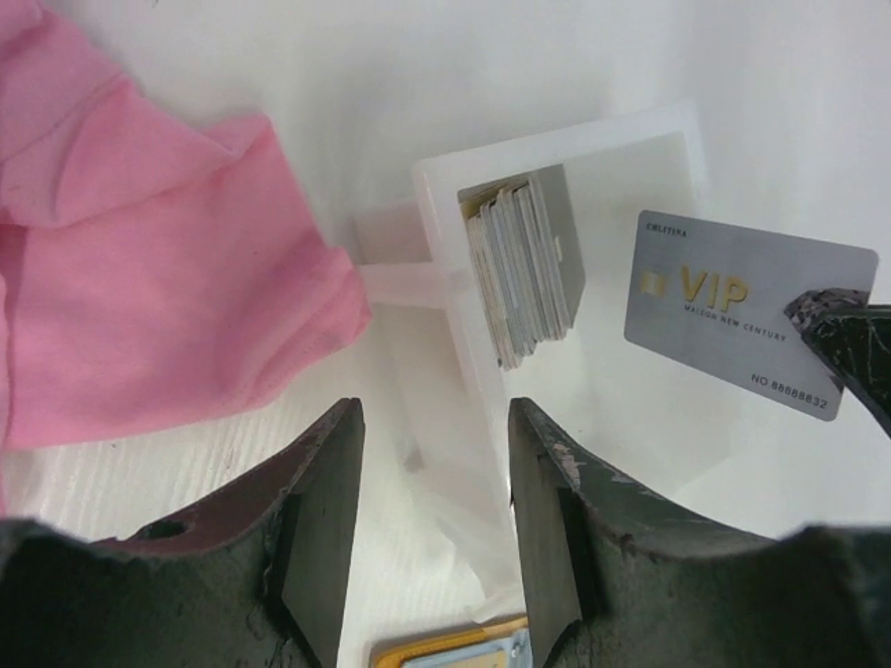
**Question:** When the pink cloth at 99,285 is dragged toward the photo's centre, which side of it trails, right or left?
**Answer:** Left

**Question:** Which side of centre, left or right, is the only one the part of the pink cloth at 99,285 is absent from?
**Answer:** Right

**Question:** For a grab at the centre of this view, which way should the robot correct to get the grey VIP card at 730,284, left or right?
**Answer:** Right

